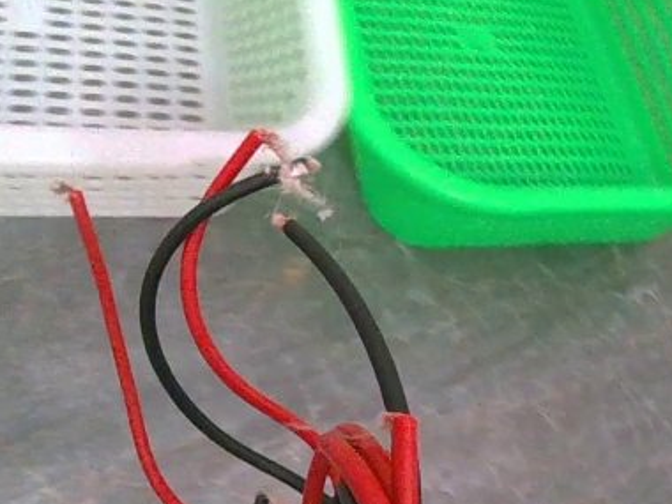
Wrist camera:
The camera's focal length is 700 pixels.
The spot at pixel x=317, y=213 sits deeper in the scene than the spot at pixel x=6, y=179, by four inches.
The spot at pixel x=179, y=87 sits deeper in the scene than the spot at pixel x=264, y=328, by two inches.
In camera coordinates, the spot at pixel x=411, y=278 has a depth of fourteen inches.
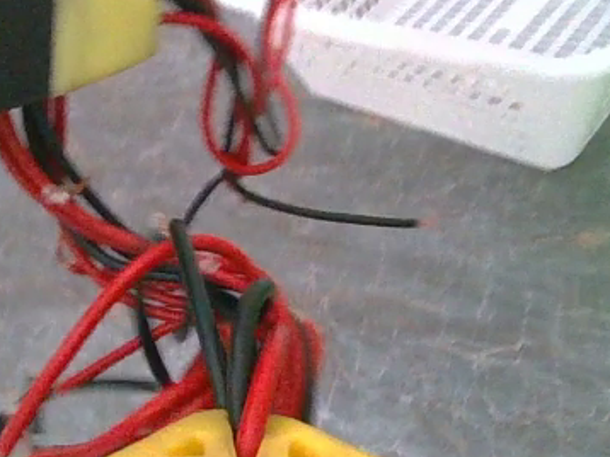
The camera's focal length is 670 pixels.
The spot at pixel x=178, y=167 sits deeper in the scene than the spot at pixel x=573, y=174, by four inches.
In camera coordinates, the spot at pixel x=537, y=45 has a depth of eighteen inches.
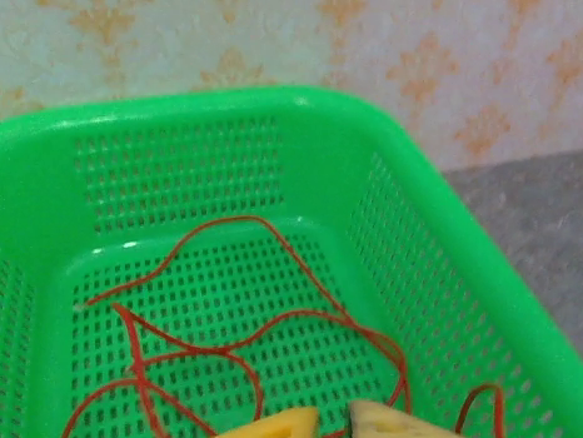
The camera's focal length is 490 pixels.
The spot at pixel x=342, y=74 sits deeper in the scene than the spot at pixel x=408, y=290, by three inches.
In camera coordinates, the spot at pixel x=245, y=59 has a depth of thirteen inches.
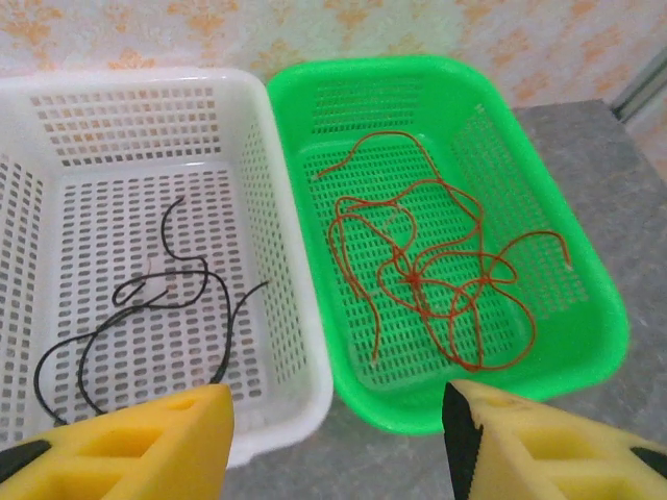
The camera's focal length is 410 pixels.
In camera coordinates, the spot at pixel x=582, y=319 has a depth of fifteen inches.
